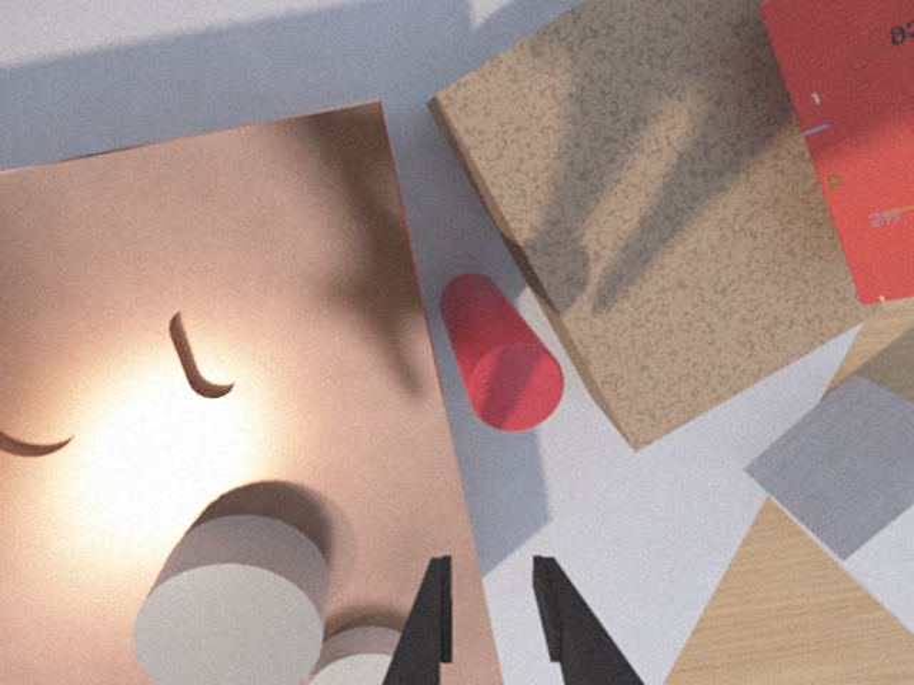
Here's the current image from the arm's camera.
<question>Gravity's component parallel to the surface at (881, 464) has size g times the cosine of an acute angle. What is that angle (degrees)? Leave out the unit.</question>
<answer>0</answer>
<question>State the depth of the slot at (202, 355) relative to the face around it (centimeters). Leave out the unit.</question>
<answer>0.5</answer>
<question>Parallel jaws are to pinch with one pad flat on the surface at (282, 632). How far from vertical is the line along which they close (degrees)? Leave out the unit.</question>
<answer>0</answer>
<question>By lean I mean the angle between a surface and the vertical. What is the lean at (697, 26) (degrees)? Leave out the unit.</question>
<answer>90</answer>
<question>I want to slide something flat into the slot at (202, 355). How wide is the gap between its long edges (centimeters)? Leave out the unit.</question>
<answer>1.3</answer>
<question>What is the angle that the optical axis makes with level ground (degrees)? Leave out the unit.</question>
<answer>70</answer>
